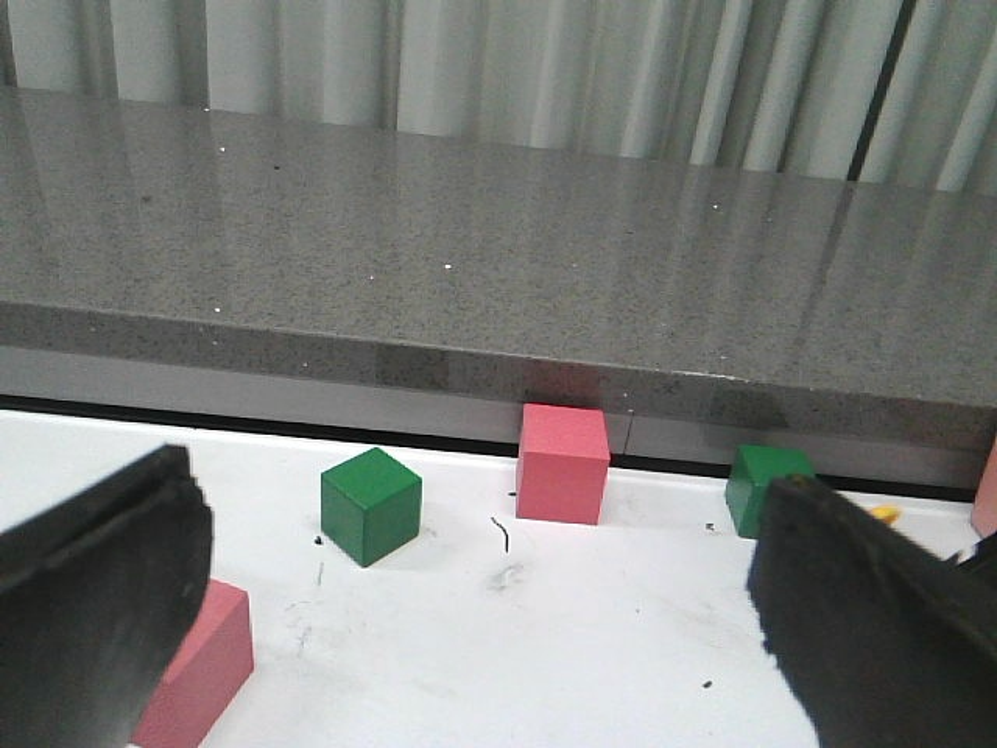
Could you tell me whether the large pink-red cube at (563,466) would fit into a gap 5.7 in wide? Return JSON. Answer: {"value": true}
What's the green cube at (371,494)'s width (inches)? A rough figure will do. Return JSON. Answer: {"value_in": 3}
What distance is there between the green cube at (371,494) and the large pink-red cube at (563,466) (inches)? A rough figure will do. Return JSON. Answer: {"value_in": 5}
